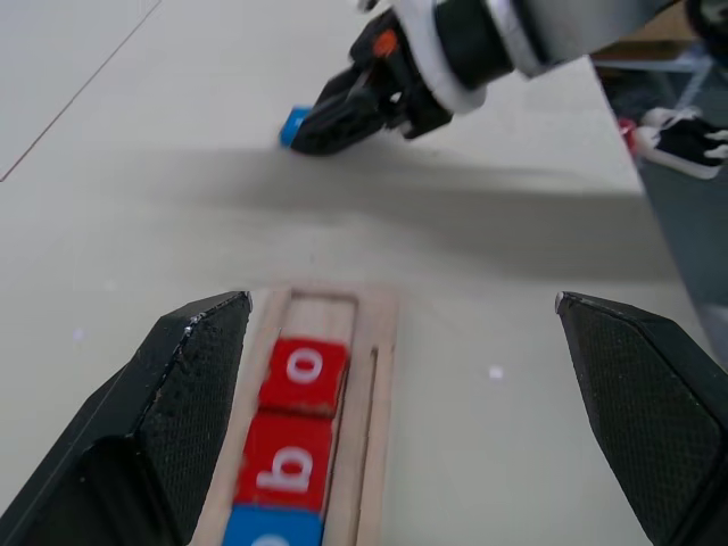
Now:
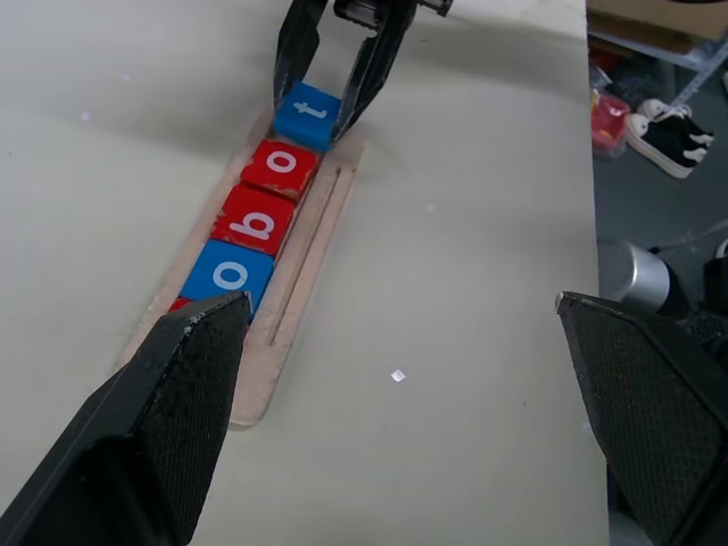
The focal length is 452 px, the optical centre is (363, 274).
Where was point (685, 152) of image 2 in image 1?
[706, 153]
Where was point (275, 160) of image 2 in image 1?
[298, 365]
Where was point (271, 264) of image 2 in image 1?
[318, 522]
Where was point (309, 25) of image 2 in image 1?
moved
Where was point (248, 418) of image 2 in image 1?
out of view
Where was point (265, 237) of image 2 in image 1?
[304, 484]
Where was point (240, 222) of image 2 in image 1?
[269, 469]
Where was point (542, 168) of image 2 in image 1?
[614, 279]
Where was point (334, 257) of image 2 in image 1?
[397, 484]
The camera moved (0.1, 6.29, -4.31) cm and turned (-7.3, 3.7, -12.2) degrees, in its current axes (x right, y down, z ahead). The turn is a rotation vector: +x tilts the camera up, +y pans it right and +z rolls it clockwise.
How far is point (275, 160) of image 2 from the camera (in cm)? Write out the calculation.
Match in image 1: (298, 365)
Lens distortion: small
With the camera's turn undone = (298, 365) rotated by (7.3, -3.7, 12.2) degrees = (258, 289)
Shift in y = 289 - 160 = 129 px
Pixels from centre = 289 - 274 = 15 px
Depth = (focal length * move down - pixels from centre * move ahead) / shift = (452 * 6.29 - 15 * (-4.31)) / 129 = (2843.08 - (-64.65)) / 129 = 2907.73 / 129 = 22.5 cm
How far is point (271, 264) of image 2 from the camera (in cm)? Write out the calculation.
Match in image 1: (318, 522)
Lens distortion: small
With the camera's turn undone = (318, 522) rotated by (7.3, -3.7, 12.2) degrees = (249, 437)
Shift in y = 437 - 264 = 173 px
Pixels from centre = 437 - 274 = 163 px
Depth = (focal length * move down - pixels from centre * move ahead) / shift = (452 * 6.29 - 163 * (-4.31)) / 173 = (2843.08 - (-702.53)) / 173 = 3545.61 / 173 = 20.5 cm
